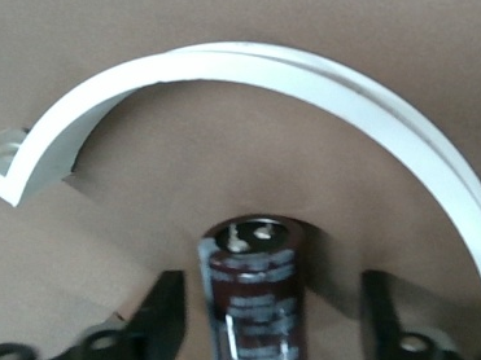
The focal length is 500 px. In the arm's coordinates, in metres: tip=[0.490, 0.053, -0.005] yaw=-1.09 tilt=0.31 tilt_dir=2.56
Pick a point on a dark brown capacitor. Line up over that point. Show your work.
Dark brown capacitor: at (253, 307)
Where the gripper would land: (270, 314)
Error right in the image ≈ 0.005 m, after correcting for the viewing angle (in raw pixels, the point is left of the landing spot)
Error up in the image ≈ 0.021 m
Image right, in the arm's axes = (cos(yaw), sin(yaw)) = (cos(-1.09), sin(-1.09)) = (0.462, -0.887)
Image up, in the arm's axes = (-sin(yaw), cos(yaw)) = (0.887, 0.462)
Move = error right * image right + error up * image up = 0.005 * (0.462, -0.887) + 0.021 * (0.887, 0.462) = (0.021, 0.005) m
Goal = tip + move = (0.490, 0.053) + (0.021, 0.005) = (0.511, 0.058) m
Length of the move = sqrt(0.021^2 + 0.005^2) = 0.022 m
Lined up already (within 0.02 m)? 0.022 >= 0.02, so no
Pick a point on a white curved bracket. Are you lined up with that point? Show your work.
White curved bracket: at (272, 73)
Where the gripper would land: (270, 314)
Error right in the image ≈ 0.012 m
Error up in the image ≈ 0.083 m
Image right, in the arm's axes = (cos(yaw), sin(yaw)) = (cos(-1.09), sin(-1.09)) = (0.462, -0.887)
Image up, in the arm's axes = (-sin(yaw), cos(yaw)) = (0.887, 0.462)
Move = error right * image right + error up * image up = 0.012 * (0.462, -0.887) + 0.083 * (0.887, 0.462) = (0.079, 0.028) m
Goal = tip + move = (0.490, 0.053) + (0.079, 0.028) = (0.569, 0.081) m
Length of the move = sqrt(0.079^2 + 0.028^2) = 0.084 m
Lined up (within 0.02 m)? 0.084 >= 0.02, so no
